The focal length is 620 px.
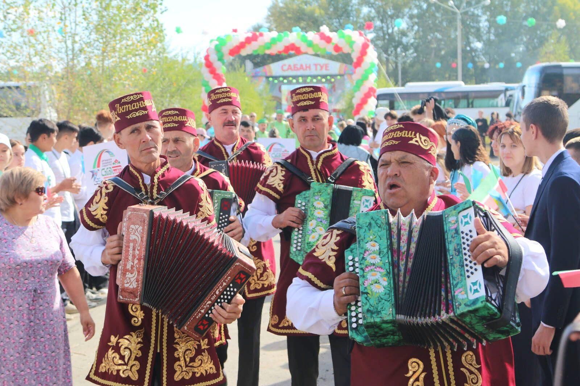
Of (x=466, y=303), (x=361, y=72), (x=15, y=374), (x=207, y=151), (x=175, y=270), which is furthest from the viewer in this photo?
(x=361, y=72)

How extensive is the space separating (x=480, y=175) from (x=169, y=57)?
1988cm

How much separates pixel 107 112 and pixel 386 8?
6161 cm

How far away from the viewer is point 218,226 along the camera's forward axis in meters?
4.04

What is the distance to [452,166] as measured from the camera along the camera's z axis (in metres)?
5.92

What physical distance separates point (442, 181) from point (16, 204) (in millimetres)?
4331

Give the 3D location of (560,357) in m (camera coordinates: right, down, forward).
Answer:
(0.62, 0.38, 1.42)

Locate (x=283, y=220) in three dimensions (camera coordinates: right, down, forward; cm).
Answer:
(-4, 19, 428)

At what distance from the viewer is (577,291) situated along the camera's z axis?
11.8ft

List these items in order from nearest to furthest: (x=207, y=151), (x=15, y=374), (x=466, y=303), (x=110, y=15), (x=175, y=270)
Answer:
(x=466, y=303) → (x=175, y=270) → (x=15, y=374) → (x=207, y=151) → (x=110, y=15)

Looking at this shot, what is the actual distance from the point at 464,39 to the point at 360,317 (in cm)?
6718

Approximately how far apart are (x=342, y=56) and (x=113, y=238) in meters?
61.3

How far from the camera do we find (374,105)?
23594mm

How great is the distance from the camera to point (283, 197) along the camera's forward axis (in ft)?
15.0

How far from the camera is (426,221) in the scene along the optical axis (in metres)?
2.44

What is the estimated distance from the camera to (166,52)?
20750 mm

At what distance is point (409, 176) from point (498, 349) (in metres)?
0.85

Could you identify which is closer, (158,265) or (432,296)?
(432,296)

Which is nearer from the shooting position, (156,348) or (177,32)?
(156,348)

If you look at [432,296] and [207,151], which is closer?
[432,296]

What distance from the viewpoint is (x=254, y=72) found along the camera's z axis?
5359 centimetres

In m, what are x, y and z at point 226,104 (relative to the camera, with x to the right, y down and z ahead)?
(-0.59, -0.83, 5.76)

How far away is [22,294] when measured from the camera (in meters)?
3.82
